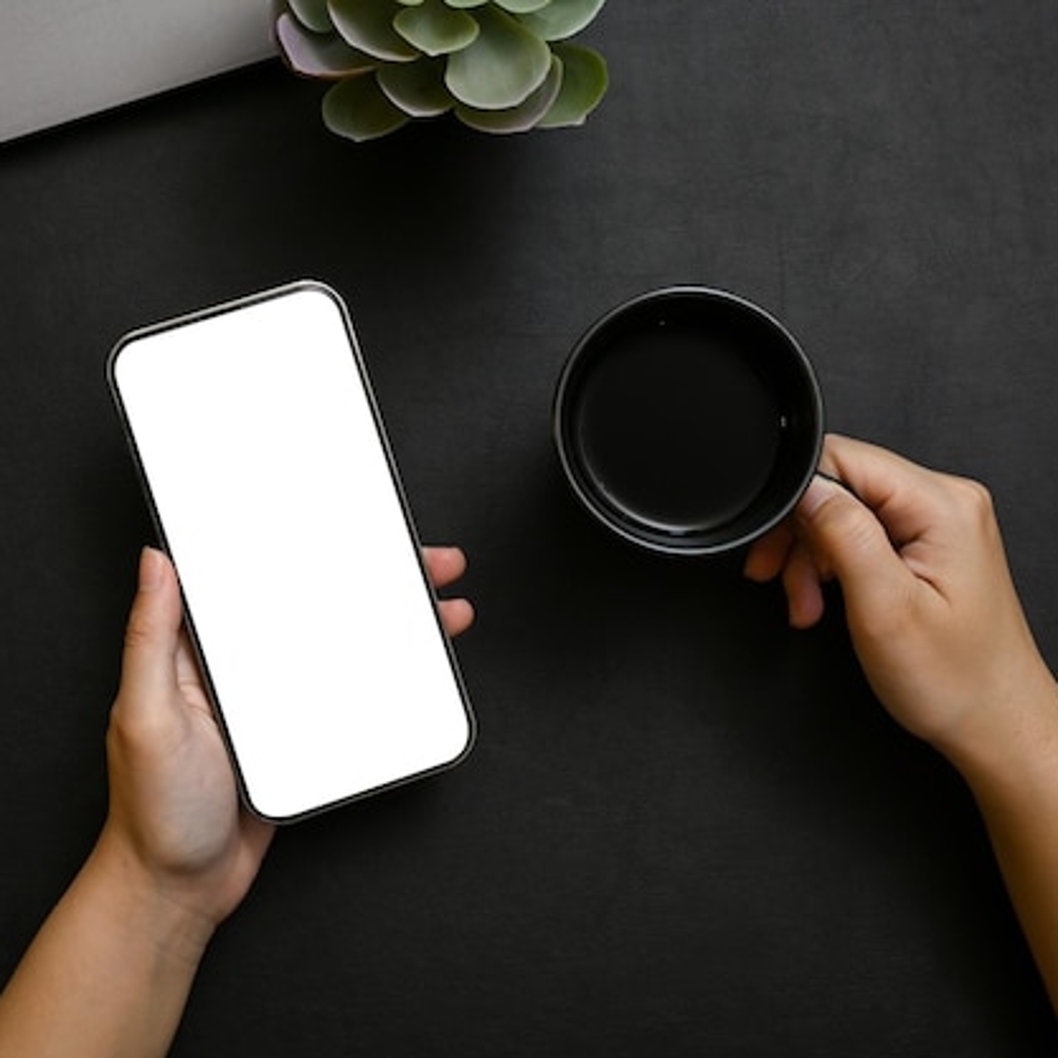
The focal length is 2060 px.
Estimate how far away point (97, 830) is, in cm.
63.8
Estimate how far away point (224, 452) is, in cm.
60.8
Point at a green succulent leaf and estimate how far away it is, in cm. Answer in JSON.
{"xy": [521, 110], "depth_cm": 57.8}
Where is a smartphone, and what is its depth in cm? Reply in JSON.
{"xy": [290, 551], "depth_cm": 61.0}
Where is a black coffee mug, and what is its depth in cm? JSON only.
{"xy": [688, 422], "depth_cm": 59.9}
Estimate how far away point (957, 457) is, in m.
0.637
